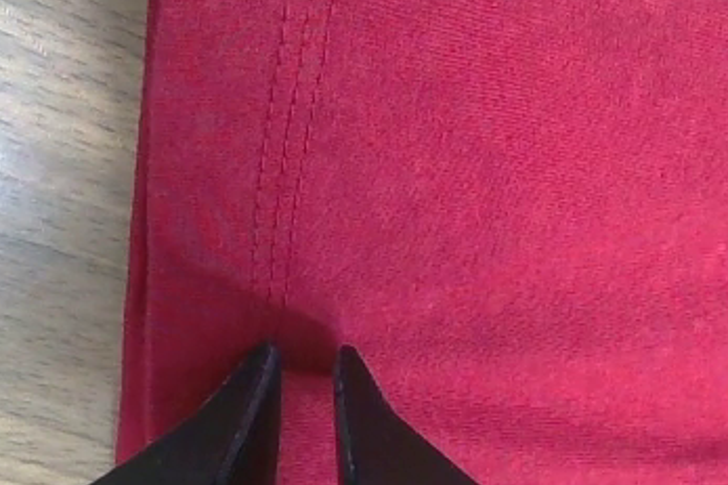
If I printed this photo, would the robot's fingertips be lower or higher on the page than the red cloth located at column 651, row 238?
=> lower
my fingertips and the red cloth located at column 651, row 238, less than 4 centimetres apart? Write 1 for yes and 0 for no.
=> 0
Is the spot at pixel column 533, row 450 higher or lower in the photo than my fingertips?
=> lower
